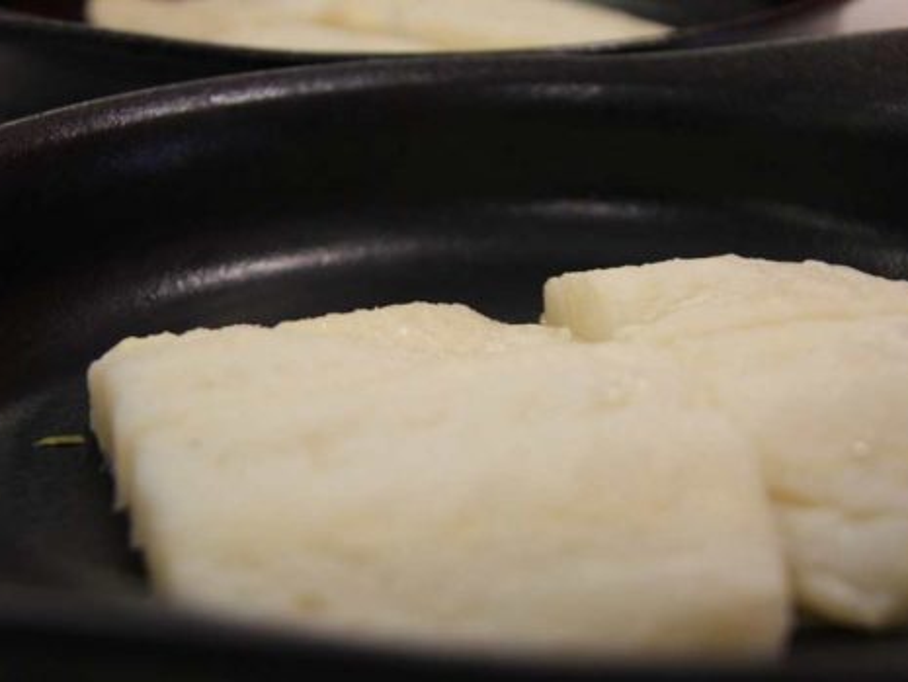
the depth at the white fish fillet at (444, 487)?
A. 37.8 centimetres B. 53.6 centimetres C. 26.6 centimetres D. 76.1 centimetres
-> C
